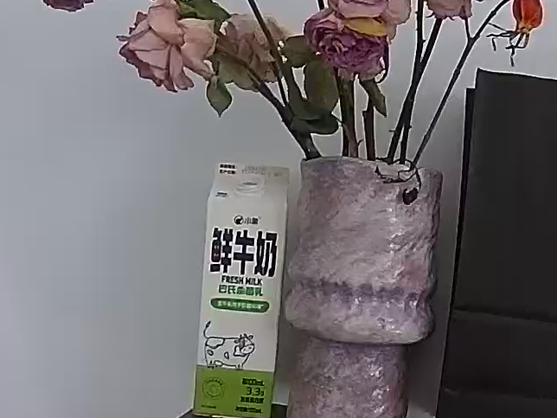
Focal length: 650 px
Would you say the milk carton at (246, 209) is wider than 2 inches?
Answer: Yes
Looking at this picture, how long is the milk carton at (246, 209)? I need it in inches.
Answer: 9.1
